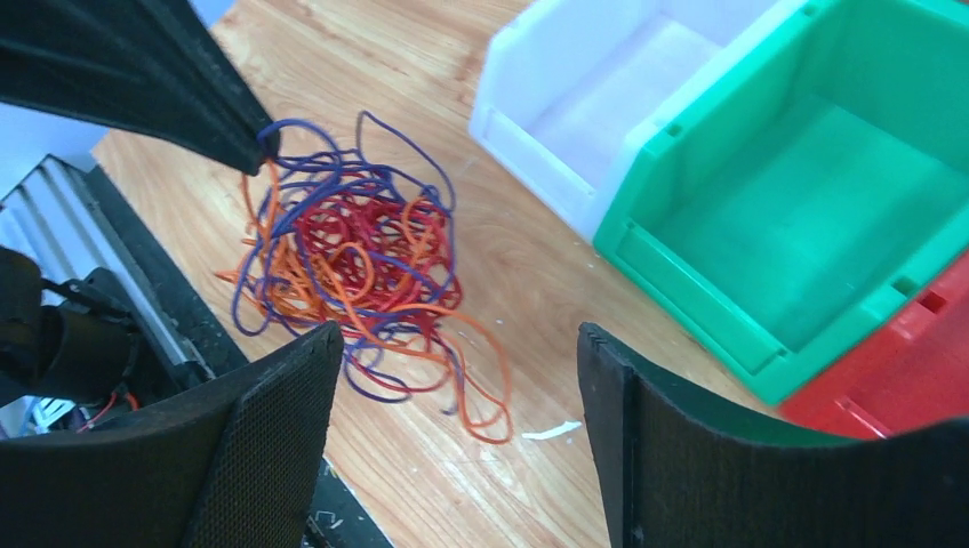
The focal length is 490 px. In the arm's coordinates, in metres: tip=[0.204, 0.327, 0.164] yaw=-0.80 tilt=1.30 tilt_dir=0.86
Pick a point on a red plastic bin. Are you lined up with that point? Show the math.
Red plastic bin: at (893, 388)
Going straight down, the gripper lands at: (548, 408)
Offset right in the picture ~ 0.168 m
Offset up in the picture ~ 0.001 m
Picture right, in the arm's axes = (cos(yaw), sin(yaw)) = (cos(-0.80), sin(-0.80)) = (0.697, -0.717)
Picture up, in the arm's axes = (-sin(yaw), cos(yaw)) = (0.717, 0.697)
Move = offset right * picture right + offset up * picture up = 0.168 * (0.697, -0.717) + 0.001 * (0.717, 0.697) = (0.118, -0.120) m
Goal = tip + move = (0.204, 0.327) + (0.118, -0.120) = (0.322, 0.207) m
Length of the move = sqrt(0.118**2 + (-0.120)**2) = 0.168 m
Lined up (within 0.02 m)? 0.168 >= 0.02, so no
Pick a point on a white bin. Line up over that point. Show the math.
White bin: at (600, 65)
Going straight down, the gripper lands at: (548, 408)
Offset right in the picture ~ 0.052 m
Offset up in the picture ~ 0.238 m
Picture right, in the arm's axes = (cos(yaw), sin(yaw)) = (cos(-0.80), sin(-0.80)) = (0.697, -0.717)
Picture up, in the arm's axes = (-sin(yaw), cos(yaw)) = (0.717, 0.697)
Move = offset right * picture right + offset up * picture up = 0.052 * (0.697, -0.717) + 0.238 * (0.717, 0.697) = (0.207, 0.129) m
Goal = tip + move = (0.204, 0.327) + (0.207, 0.129) = (0.411, 0.456) m
Length of the move = sqrt(0.207**2 + 0.129**2) = 0.244 m
Lined up to begin with (within 0.02 m)? 0.244 >= 0.02, so no
